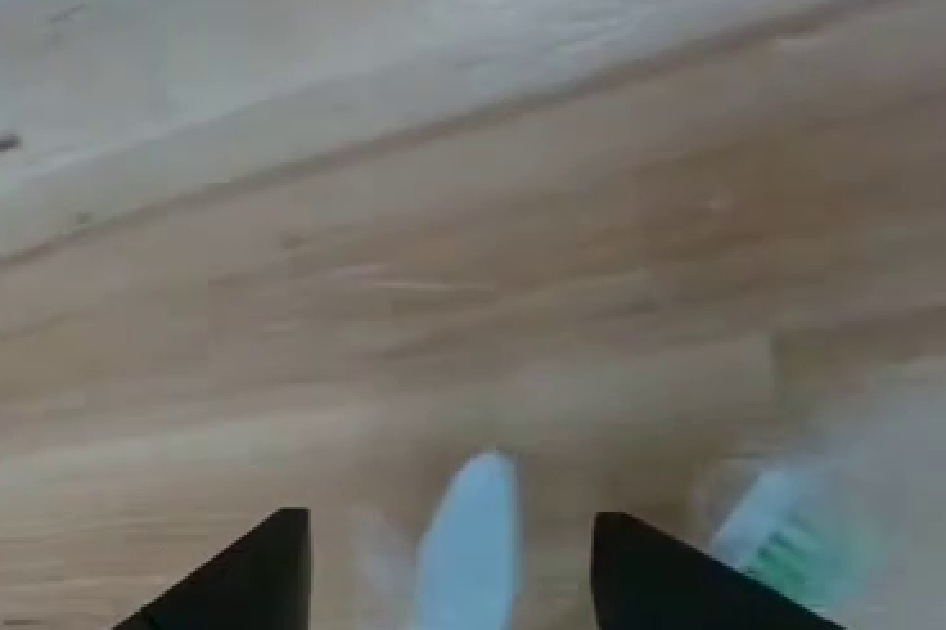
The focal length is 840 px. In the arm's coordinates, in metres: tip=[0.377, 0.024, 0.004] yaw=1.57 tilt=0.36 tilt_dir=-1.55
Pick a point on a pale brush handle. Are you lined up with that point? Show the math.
Pale brush handle: at (456, 577)
Where the gripper would land: (479, 496)
Error right in the image ≈ -0.003 m
Error up in the image ≈ -0.014 m
Image right, in the arm's axes = (cos(yaw), sin(yaw)) = (cos(1.57), sin(1.57)) = (0.001, 1.000)
Image up, in the arm's axes = (-sin(yaw), cos(yaw)) = (-1.000, 0.001)
Move = error right · image right + error up · image up = -0.003 · (0.001, 1.000) + (-0.014) · (-1.000, 0.001) = (0.014, -0.003) m
Goal = tip + move = (0.377, 0.024) + (0.014, -0.003) = (0.391, 0.021) m
Length of the move = √(0.014² + (-0.003)²) = 0.014 m
Lined up (within 0.02 m)? 0.014 < 0.02, so yes
